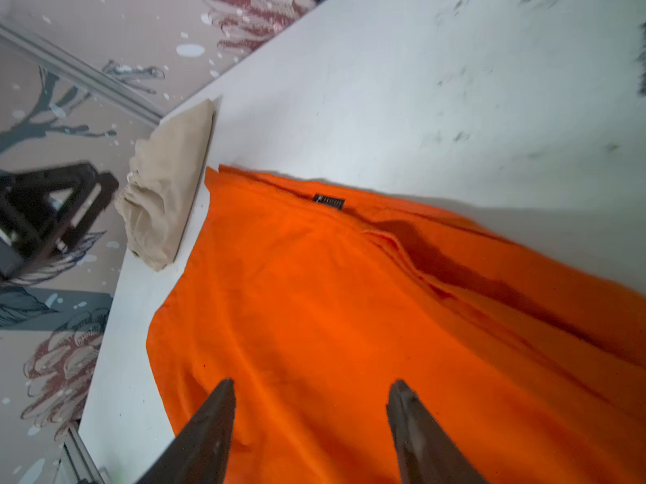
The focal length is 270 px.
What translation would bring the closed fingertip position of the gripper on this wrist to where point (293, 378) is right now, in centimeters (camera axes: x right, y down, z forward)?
(-2.2, 6.7, 15.2)

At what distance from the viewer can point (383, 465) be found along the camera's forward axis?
0.630 feet

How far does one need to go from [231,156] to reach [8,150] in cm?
51.0

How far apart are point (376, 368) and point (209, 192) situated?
0.37 metres

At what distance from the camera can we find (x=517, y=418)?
0.504 feet

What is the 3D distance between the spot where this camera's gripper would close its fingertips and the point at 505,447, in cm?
13.1

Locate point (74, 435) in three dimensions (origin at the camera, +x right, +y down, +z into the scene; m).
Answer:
(-0.537, 0.390, 0.565)

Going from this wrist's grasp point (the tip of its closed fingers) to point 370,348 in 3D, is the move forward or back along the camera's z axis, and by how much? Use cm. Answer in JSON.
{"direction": "forward", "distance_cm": 11.9}

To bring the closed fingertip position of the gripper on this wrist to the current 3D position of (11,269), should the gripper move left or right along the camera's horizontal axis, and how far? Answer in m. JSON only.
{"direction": "left", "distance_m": 0.214}

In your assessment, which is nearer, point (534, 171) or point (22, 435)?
point (534, 171)

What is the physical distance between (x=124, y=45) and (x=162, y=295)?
495 mm

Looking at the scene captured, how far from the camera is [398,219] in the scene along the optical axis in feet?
0.73

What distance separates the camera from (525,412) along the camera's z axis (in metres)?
0.15

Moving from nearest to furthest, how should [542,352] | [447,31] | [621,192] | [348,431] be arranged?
[542,352], [621,192], [348,431], [447,31]

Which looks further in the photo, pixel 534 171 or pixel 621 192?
pixel 534 171

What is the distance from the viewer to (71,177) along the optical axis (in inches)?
7.99

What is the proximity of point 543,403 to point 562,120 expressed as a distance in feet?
0.53

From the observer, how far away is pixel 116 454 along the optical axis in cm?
43.8

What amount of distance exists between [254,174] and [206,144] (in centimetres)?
18.7

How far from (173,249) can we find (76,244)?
0.643 ft

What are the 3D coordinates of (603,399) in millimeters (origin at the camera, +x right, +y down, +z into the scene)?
(127, 67, 130)

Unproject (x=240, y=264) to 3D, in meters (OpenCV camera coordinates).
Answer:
(-0.103, 0.026, 0.335)

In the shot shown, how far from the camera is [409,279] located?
0.593 feet

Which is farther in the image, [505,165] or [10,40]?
[10,40]

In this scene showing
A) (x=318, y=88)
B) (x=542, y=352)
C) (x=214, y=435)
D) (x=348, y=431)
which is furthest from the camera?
(x=318, y=88)

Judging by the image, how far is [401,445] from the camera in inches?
3.33

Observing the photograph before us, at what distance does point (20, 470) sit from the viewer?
537mm
